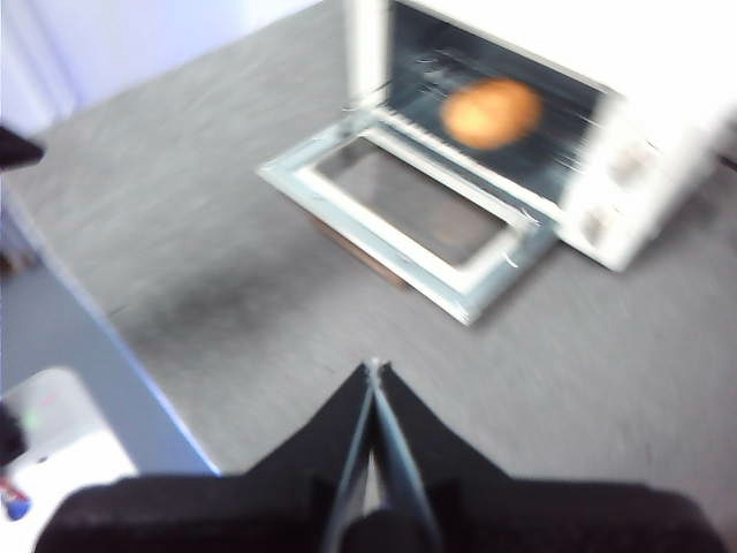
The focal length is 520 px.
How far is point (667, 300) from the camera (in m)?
0.507
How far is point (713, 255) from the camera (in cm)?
53.8
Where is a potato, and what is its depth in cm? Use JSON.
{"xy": [492, 113], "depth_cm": 50.1}
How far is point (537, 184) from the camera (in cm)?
54.2
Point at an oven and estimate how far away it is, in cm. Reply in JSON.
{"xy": [622, 173], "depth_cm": 42.6}
